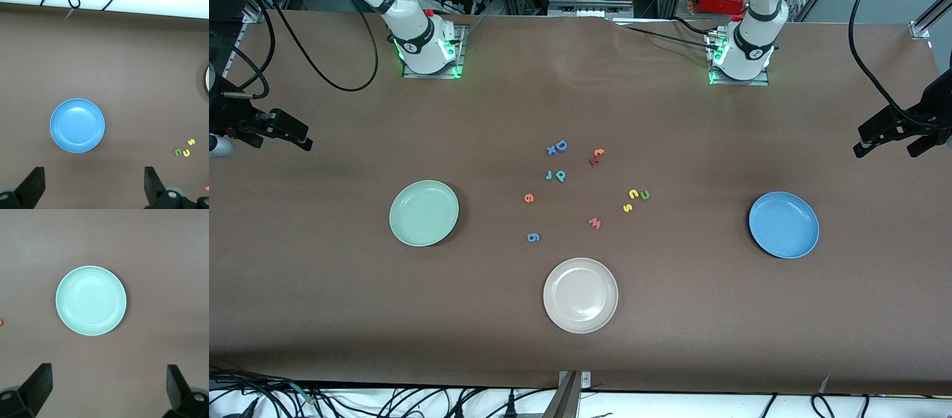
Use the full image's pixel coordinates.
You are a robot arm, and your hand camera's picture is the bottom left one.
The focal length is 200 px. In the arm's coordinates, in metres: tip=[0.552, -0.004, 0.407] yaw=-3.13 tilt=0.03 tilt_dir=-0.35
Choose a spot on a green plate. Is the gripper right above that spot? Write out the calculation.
Green plate: at (91, 300)
Spot straight below the gripper: (122, 304)
Offset right in the picture ≈ -0.091 m
Offset up in the picture ≈ 0.008 m
Picture right, in the arm's axes = (cos(yaw), sin(yaw)) = (cos(-3.13), sin(-3.13)) = (-1.000, -0.012)
Picture up, in the arm's axes = (-sin(yaw), cos(yaw)) = (0.012, -1.000)
Move = offset right · picture right + offset up · picture up = -0.091 · (-1.000, -0.012) + 0.008 · (0.012, -1.000) = (0.091, -0.007) m
Target = tip + move = (0.552, -0.004) + (0.091, -0.007) = (0.643, -0.011) m
Distance to move = √(0.091² + (-0.007)²) = 0.091 m
Lined up (within 0.02 m)? 0.091 ≥ 0.02, so no
